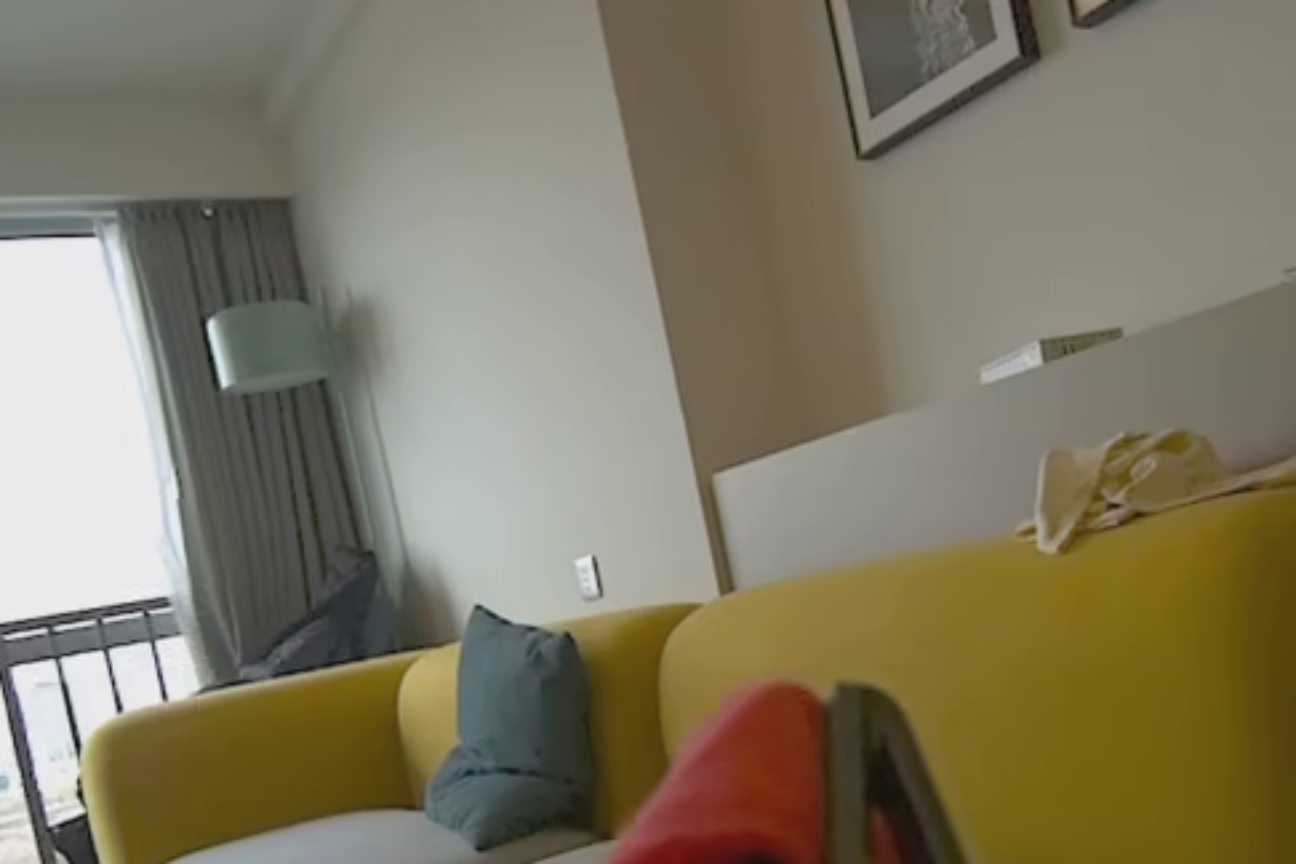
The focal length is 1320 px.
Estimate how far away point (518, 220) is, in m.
2.63
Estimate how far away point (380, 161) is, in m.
3.15
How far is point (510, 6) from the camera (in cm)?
253.1
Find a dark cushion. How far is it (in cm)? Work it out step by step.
Position in the image: (516, 777)
Opposite edges: (499, 843), (551, 630)
Size in pixels = √((551 - 499)² + (843 - 630)²) = 219 px
Real size ≈ 31.6 cm
Distance from the camera = focal length × real size / size in pixels = 1320 × 31.6 / 219 = 190.5 cm
